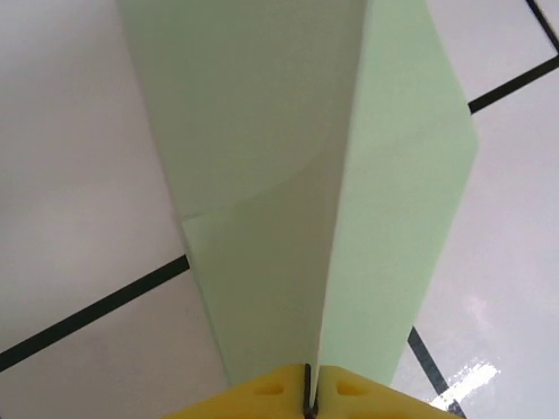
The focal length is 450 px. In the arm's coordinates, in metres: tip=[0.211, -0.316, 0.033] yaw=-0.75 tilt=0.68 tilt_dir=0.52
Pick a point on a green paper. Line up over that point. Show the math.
Green paper: at (311, 119)
Spot straight below the gripper: (288, 371)
Gap right in the image ≈ 0.006 m
Gap up in the image ≈ 0.071 m
Image right, in the arm's axes = (cos(yaw), sin(yaw)) = (cos(-0.75), sin(-0.75)) = (0.732, -0.682)
Image up, in the arm's axes = (-sin(yaw), cos(yaw)) = (0.682, 0.732)
Move = gap right × image right + gap up × image up = 0.006 × (0.732, -0.682) + 0.071 × (0.682, 0.732) = (0.053, 0.048) m
Target = tip + move = (0.211, -0.316) + (0.053, 0.048) = (0.264, -0.268) m
Distance to move = √(0.053² + 0.048²) = 0.072 m
Lined up to begin with (within 0.02 m)? 0.072 ≥ 0.02, so no
